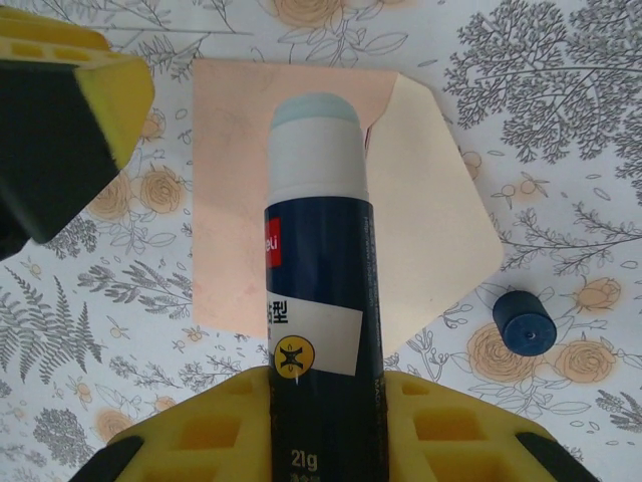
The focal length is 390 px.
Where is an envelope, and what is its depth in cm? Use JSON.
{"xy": [437, 243], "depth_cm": 20.8}
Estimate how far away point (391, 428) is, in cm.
6.9
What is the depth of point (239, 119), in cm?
21.3
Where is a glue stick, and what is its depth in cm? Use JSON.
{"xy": [328, 412], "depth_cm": 7.2}
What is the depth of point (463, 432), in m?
0.07
